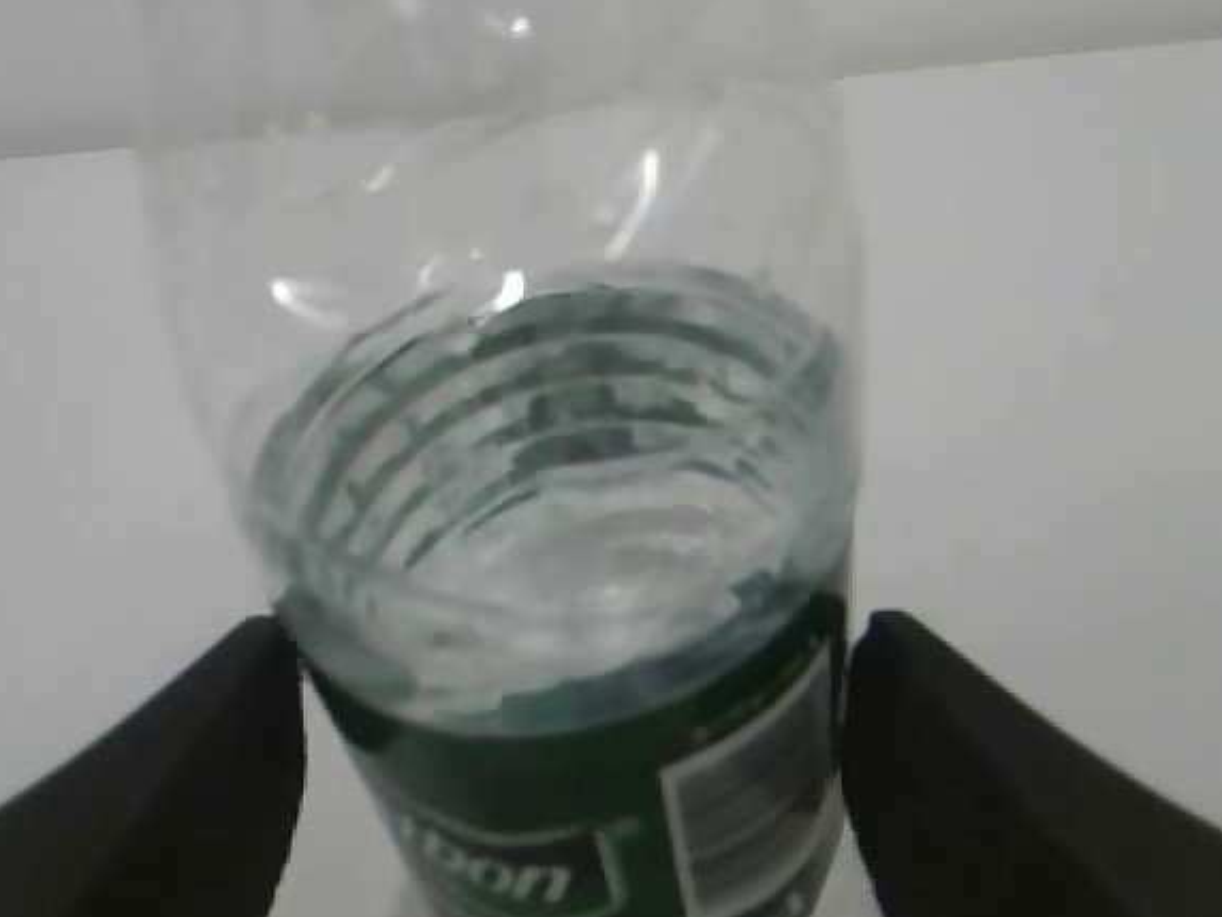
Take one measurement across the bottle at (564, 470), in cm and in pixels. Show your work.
True size ≈ 13.7 cm
Edges: (225, 470), (857, 470)
Size in the image = 857 − 225 = 632 px
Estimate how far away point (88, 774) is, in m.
0.084
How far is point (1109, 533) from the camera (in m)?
0.181
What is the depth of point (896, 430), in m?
0.211
